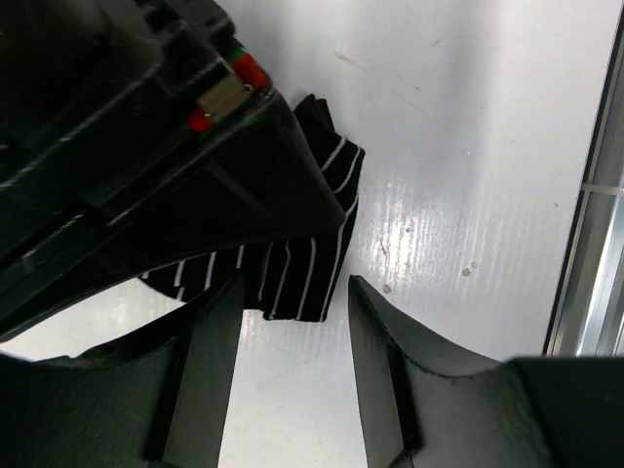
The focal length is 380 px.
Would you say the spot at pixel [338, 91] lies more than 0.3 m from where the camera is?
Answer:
No.
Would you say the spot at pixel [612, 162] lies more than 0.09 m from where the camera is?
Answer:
Yes.
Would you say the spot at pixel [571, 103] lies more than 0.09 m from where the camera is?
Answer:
Yes.
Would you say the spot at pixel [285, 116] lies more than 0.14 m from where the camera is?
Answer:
No.
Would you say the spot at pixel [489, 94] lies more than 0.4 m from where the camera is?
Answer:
No.
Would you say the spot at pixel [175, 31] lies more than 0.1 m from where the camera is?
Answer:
No.
